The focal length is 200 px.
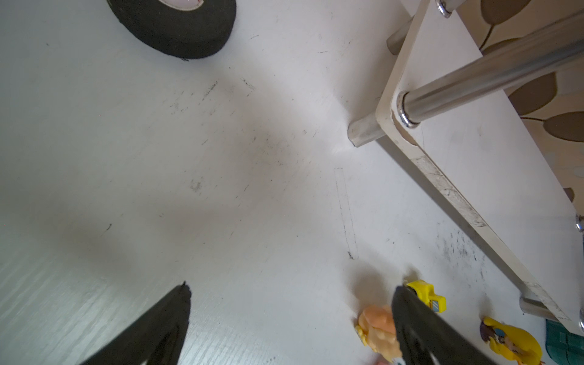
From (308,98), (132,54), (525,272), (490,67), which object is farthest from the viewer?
(525,272)

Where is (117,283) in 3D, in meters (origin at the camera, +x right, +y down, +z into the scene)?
(-0.106, 0.058, 0.125)

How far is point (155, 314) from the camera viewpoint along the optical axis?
74mm

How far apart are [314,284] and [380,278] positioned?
0.282 feet

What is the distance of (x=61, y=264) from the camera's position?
0.115 m

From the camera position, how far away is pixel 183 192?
14.7cm

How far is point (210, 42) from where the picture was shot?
155 mm

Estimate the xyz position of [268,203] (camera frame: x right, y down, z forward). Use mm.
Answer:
(-19, 18, 175)

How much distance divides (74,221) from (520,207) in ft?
1.451

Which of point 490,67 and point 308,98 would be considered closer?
point 490,67

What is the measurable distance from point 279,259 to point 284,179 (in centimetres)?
6.5

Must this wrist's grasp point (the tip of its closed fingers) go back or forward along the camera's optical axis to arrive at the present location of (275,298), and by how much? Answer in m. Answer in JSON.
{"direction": "forward", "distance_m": 0.072}

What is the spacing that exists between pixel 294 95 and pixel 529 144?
1.214ft

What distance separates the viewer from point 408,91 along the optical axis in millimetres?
173

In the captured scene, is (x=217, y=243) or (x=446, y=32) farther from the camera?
(x=446, y=32)

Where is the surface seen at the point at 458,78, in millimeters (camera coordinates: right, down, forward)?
(113, -65, 137)

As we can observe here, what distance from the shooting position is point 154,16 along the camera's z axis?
5.41 inches

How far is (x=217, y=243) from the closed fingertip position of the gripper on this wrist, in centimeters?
8.0

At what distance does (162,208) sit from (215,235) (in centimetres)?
4.0

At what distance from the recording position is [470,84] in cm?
13.2

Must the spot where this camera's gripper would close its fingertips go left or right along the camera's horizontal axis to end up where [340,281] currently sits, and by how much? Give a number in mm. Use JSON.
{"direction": "right", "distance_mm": 48}

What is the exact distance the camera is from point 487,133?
242 mm

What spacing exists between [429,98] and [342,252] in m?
0.144

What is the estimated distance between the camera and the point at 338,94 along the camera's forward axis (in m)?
0.229

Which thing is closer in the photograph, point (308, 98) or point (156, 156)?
point (156, 156)

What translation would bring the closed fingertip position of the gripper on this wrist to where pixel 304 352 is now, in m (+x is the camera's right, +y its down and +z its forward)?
(0.011, 0.086, 0.077)

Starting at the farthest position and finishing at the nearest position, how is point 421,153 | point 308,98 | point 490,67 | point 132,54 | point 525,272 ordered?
point 525,272 → point 308,98 → point 421,153 → point 132,54 → point 490,67
